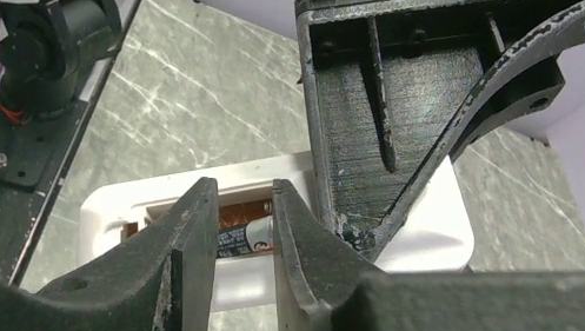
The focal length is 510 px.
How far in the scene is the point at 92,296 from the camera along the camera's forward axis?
0.068 meters

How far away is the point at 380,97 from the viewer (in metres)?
0.163

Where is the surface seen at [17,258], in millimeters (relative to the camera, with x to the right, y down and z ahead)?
(-221, 74, 400)

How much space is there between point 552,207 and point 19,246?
708mm

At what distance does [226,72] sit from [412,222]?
496 mm

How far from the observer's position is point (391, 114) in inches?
6.50

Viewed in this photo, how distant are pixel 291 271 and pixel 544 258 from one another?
0.711 metres

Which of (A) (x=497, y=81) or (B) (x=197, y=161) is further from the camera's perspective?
(B) (x=197, y=161)

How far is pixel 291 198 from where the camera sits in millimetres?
126

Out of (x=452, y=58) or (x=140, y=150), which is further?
(x=140, y=150)

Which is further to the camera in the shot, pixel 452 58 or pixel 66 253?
pixel 66 253

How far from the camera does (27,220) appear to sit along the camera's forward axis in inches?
16.49

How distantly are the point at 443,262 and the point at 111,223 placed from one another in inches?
4.31

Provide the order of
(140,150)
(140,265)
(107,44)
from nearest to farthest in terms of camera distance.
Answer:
(140,265)
(107,44)
(140,150)

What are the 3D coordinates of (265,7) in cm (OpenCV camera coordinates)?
(-4.0, -22.8, 72.3)

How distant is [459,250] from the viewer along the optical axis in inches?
6.43

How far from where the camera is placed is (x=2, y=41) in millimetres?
383

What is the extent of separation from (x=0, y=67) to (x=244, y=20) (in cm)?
39.5

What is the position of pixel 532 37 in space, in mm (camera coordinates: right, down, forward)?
(73, -39, 157)

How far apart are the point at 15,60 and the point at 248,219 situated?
31.2 centimetres

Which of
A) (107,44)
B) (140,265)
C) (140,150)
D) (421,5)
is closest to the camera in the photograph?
(140,265)

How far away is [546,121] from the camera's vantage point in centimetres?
90.0

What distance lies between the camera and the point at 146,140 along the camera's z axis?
51.8 centimetres
